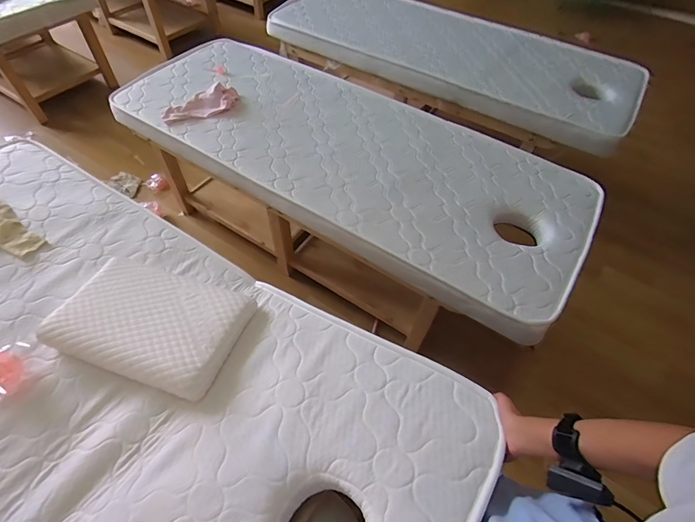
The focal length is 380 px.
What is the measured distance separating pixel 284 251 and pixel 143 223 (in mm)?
703

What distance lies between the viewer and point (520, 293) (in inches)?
42.91

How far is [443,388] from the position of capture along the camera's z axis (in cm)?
71.2

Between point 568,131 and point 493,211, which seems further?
point 568,131

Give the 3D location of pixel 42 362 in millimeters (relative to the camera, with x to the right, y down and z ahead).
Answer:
(-709, 236, 856)

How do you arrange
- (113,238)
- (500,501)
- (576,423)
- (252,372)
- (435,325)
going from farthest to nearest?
(435,325) → (113,238) → (252,372) → (500,501) → (576,423)

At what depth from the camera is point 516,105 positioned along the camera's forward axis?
1.76 m

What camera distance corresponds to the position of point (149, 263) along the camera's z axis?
106.2 cm

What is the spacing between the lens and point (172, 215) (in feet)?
6.72

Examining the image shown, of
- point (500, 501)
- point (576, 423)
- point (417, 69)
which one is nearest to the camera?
point (576, 423)

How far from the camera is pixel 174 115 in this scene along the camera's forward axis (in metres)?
1.48

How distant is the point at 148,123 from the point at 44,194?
45.8cm

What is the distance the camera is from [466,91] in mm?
1855

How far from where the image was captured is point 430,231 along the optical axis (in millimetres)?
1214

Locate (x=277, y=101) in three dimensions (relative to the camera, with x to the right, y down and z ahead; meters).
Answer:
(-0.299, -0.676, 1.592)

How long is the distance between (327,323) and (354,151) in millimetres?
779

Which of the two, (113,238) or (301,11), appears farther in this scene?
(301,11)

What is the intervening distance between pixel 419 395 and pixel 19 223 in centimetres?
123.8

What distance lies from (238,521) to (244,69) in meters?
1.74

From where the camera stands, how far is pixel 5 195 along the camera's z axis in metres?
1.20

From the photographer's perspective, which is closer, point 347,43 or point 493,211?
point 493,211

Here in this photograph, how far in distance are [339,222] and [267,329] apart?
441mm

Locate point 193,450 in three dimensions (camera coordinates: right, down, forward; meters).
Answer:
(-0.298, 0.366, 0.720)
